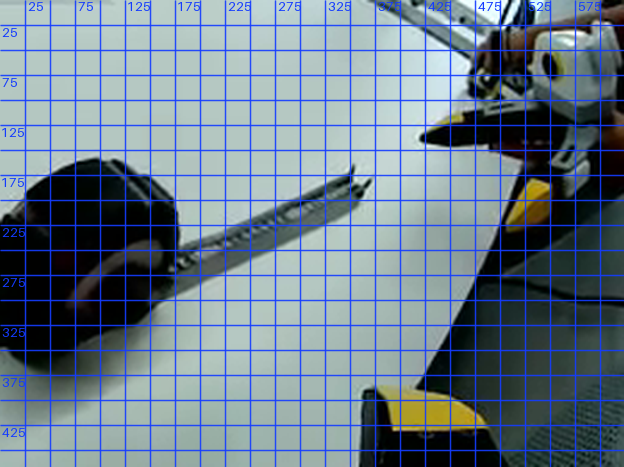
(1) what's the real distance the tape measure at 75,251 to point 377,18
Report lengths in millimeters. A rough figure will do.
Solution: roughly 1519mm
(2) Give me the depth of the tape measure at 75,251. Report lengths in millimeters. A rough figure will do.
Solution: roughly 176mm
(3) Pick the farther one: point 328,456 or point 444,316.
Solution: point 444,316
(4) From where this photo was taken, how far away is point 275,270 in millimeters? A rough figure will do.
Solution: roughly 340mm
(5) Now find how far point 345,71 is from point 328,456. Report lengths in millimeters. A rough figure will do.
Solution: roughly 675mm
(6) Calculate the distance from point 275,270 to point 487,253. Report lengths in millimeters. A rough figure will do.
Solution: roughly 283mm
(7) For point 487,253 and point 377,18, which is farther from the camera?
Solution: point 377,18
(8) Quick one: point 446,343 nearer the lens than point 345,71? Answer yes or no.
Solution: yes
